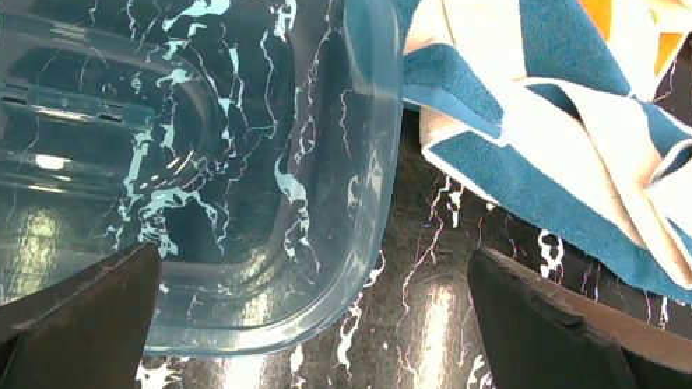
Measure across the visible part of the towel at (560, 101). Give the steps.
Physical size ≈ 15.1 cm
Endpoints: (473, 189), (612, 51)
Size in the image = √((612 - 473)² + (189 - 51)²) = 196 px
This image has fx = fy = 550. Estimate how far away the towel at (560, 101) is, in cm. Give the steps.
Distance = focal length × physical size / size in the image = 550 × 15.1 / 196 = 42.4 cm
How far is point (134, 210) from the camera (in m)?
0.336
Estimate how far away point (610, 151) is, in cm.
41.4
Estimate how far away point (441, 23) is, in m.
0.412
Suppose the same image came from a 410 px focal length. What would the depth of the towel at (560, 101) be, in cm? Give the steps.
Distance = focal length × physical size / size in the image = 410 × 15.1 / 196 = 31.6 cm
